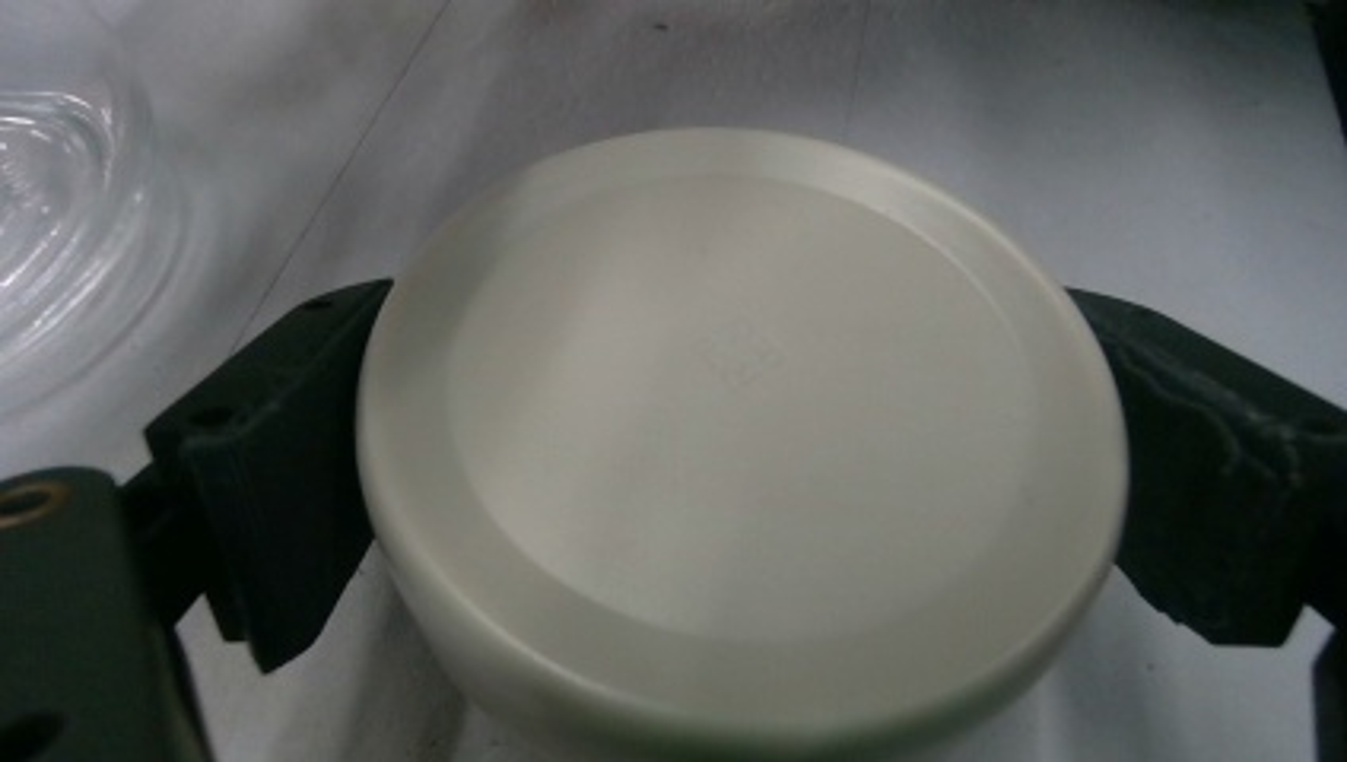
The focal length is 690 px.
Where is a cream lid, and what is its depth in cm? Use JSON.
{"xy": [738, 430], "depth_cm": 7.3}
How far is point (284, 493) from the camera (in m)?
0.069
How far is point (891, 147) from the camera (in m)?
0.143
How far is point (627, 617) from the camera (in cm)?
6.2
